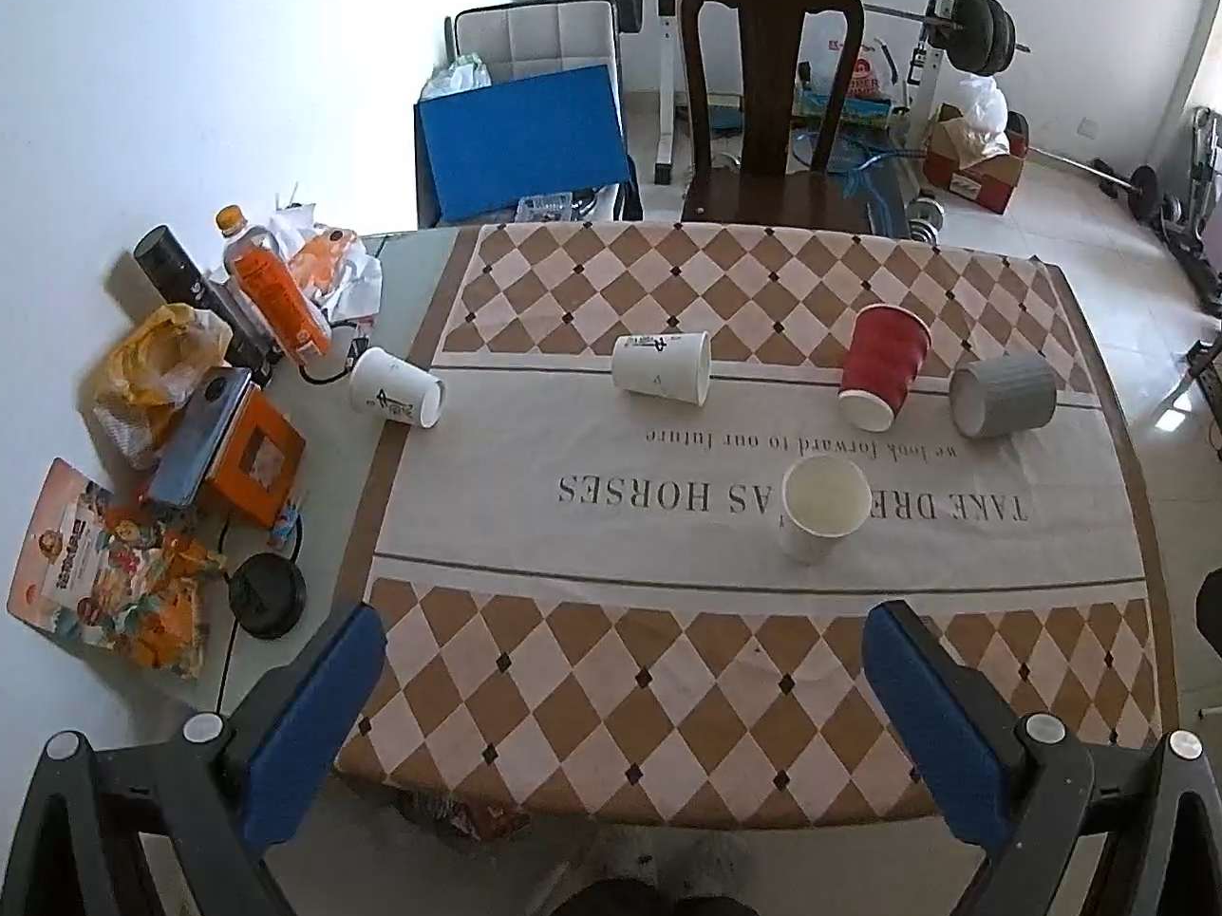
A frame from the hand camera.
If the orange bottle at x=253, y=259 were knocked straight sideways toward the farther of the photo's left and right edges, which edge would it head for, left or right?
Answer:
right
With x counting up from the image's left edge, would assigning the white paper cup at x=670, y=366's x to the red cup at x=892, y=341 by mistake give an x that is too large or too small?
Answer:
too small
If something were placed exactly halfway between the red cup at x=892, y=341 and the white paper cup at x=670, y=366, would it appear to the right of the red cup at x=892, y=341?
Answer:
no
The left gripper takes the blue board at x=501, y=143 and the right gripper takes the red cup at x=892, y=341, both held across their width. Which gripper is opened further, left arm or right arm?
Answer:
left arm
